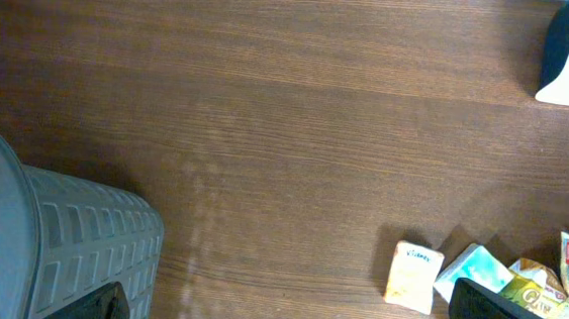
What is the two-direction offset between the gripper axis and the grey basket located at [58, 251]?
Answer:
It's 14.6 centimetres to the left and 5.7 centimetres down.
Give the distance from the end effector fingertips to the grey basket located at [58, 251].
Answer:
Distance is 18.2 centimetres.
